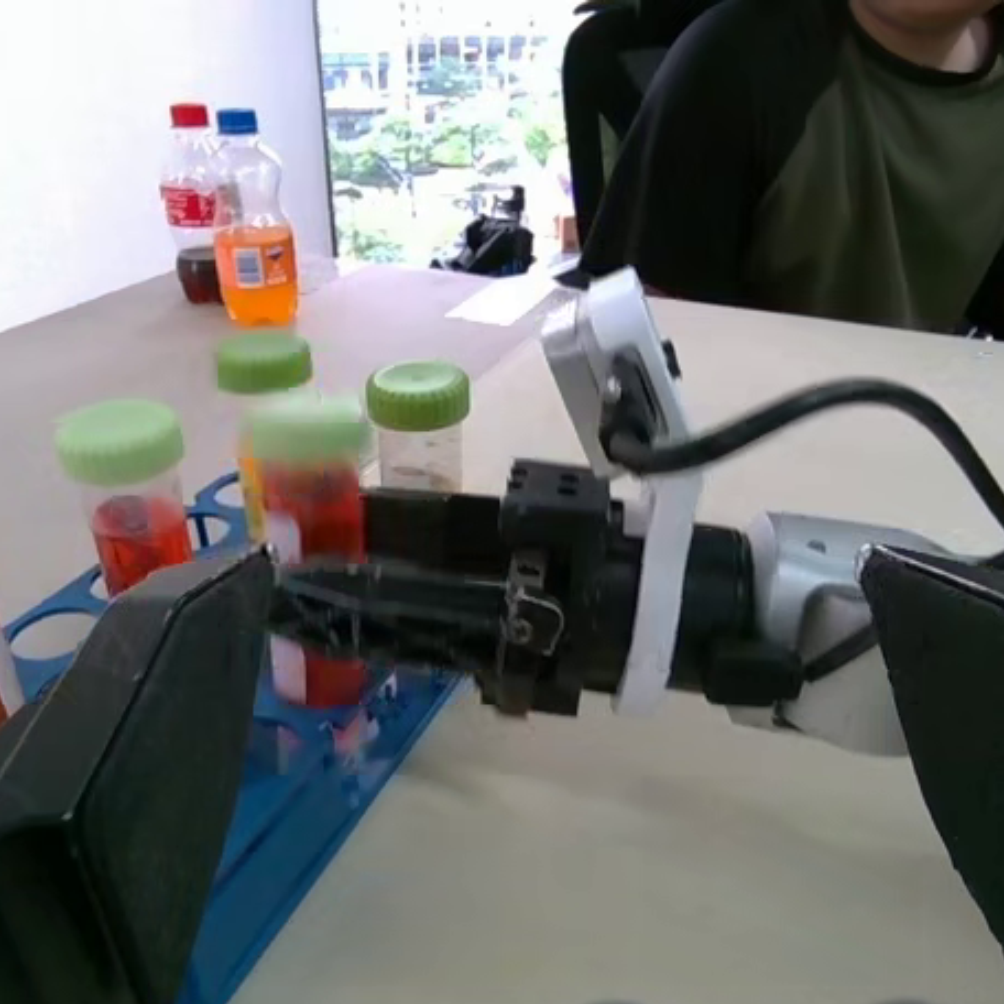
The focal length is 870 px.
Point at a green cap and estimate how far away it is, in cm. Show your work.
Pixel: (115, 441)
Edge pixels: (57, 453), (181, 432)
Span in the image = √((181 - 57)² + (453 - 432)²) = 126 px
Physical span ≈ 3.5 cm
Depth = focal length × physical span / span in the image = 870 × 3.5 / 126 = 24.2 cm
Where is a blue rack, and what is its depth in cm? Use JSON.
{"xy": [315, 765], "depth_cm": 25.6}
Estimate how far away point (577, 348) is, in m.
0.220
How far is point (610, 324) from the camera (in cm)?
20.8
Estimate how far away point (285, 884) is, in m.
0.248
